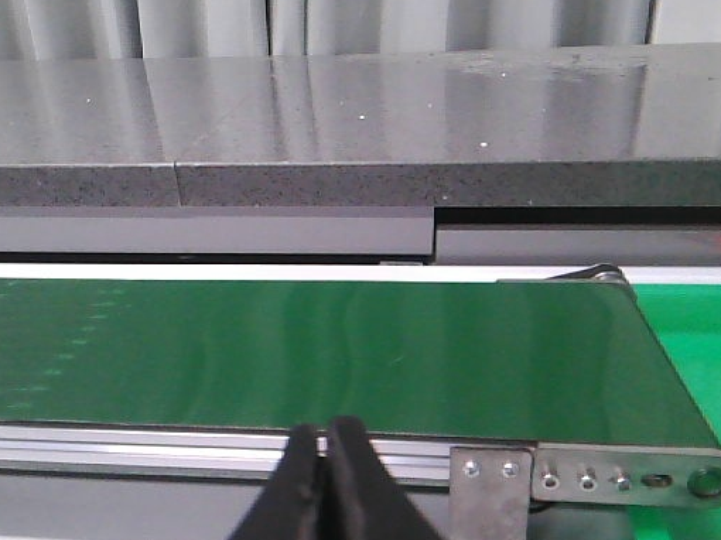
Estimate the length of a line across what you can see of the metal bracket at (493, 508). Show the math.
Physical span ≈ 3.4 cm
Endpoints: (448, 506), (528, 511)
Span in the image = √((528 − 448)² + (511 − 506)²) = 80 px
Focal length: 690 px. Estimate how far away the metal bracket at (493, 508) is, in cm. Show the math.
Distance from the camera = focal length × physical span ÷ span in the image = 690 × 3.4 ÷ 80 = 29.3 cm
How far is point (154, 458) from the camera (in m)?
0.316
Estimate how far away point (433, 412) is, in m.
0.312
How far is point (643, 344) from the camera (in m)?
0.355
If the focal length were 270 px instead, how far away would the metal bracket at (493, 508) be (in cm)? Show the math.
Distance from the camera = focal length × physical span ÷ span in the image = 270 × 3.4 ÷ 80 = 11.5 cm
